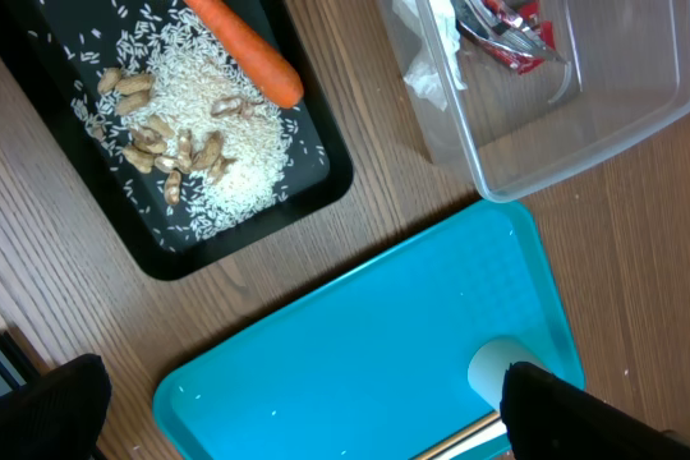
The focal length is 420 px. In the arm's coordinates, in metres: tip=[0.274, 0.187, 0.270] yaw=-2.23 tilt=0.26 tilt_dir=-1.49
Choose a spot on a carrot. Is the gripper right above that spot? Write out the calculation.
Carrot: pixel (267, 68)
Spot straight below the gripper: (243, 183)
Gap right in the image ≈ 0.019 m
Gap up in the image ≈ 0.090 m
Image right, in the arm's axes = (cos(yaw), sin(yaw)) = (cos(-2.23), sin(-2.23)) = (-0.612, -0.790)
Image up, in the arm's axes = (-sin(yaw), cos(yaw)) = (0.790, -0.612)
Move = gap right × image right + gap up × image up = 0.019 × (-0.612, -0.790) + 0.090 × (0.790, -0.612) = (0.059, -0.070) m
Target = tip + move = (0.274, 0.187) + (0.059, -0.070) = (0.333, 0.117) m
Distance to move = √(0.059² + (-0.070)²) = 0.092 m
Lined up (within 0.02 m)? 0.092 ≥ 0.02, so no
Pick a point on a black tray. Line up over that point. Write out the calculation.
Black tray: pixel (168, 253)
Spot straight below the gripper: (243, 183)
Gap right in the image ≈ -0.067 m
Gap up in the image ≈ -0.061 m
Image right, in the arm's axes = (cos(yaw), sin(yaw)) = (cos(-2.23), sin(-2.23)) = (-0.612, -0.790)
Image up, in the arm's axes = (-sin(yaw), cos(yaw)) = (0.790, -0.612)
Move = gap right × image right + gap up × image up = -0.067 × (-0.612, -0.790) + (-0.061) × (0.790, -0.612) = (-0.007, 0.090) m
Target = tip + move = (0.274, 0.187) + (-0.007, 0.090) = (0.267, 0.277) m
Distance to move = √((-0.007)² + 0.090²) = 0.090 m
Lined up to begin with (within 0.02 m)? 0.090 ≥ 0.02, so no
